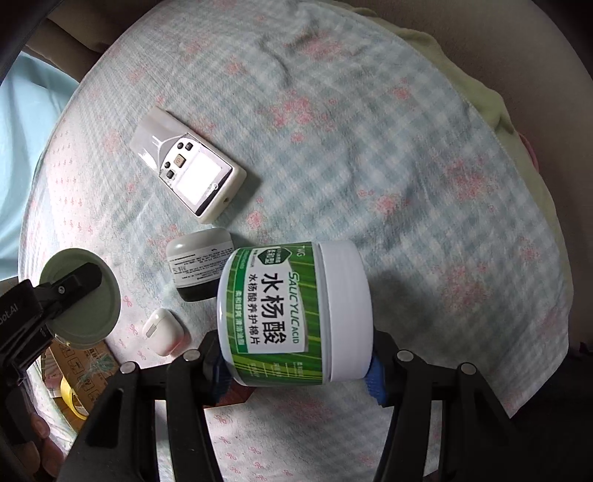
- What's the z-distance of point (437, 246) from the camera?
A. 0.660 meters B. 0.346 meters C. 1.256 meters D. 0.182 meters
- D. 0.182 meters
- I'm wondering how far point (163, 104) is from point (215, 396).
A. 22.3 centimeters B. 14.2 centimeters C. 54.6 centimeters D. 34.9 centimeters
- D. 34.9 centimeters
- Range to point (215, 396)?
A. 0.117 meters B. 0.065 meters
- B. 0.065 meters
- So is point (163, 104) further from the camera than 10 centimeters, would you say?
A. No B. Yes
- B. Yes
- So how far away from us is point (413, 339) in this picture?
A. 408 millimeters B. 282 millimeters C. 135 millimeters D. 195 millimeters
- D. 195 millimeters
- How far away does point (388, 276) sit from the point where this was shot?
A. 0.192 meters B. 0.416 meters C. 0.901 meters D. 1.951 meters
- A. 0.192 meters
